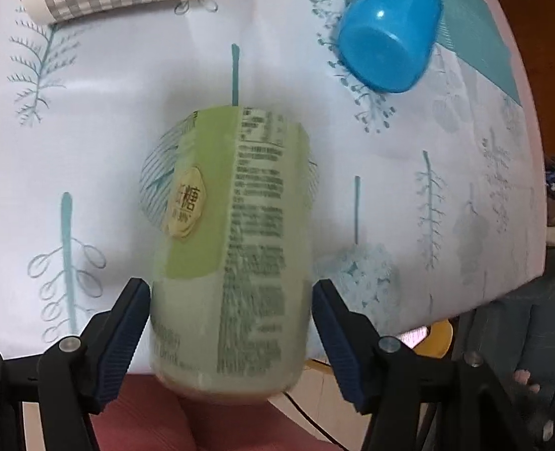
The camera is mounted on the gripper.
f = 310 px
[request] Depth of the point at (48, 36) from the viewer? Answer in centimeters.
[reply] About 11.3 cm.
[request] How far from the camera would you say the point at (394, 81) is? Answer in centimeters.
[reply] About 18.6 cm.
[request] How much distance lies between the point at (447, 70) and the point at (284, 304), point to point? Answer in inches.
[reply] About 12.3 in.
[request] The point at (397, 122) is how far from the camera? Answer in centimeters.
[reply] About 22.2 cm.
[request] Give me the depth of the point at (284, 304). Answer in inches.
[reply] About 4.1 in.
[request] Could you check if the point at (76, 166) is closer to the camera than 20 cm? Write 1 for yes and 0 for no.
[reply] 1
